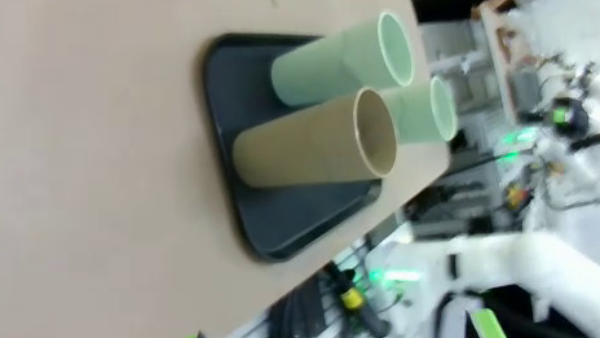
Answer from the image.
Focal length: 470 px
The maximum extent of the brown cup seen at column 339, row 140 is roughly 16.6 centimetres.
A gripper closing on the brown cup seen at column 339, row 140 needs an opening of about 7.2 centimetres.
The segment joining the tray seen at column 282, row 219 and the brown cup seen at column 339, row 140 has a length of 17.1 centimetres.
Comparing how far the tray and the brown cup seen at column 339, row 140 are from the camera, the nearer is the brown cup.
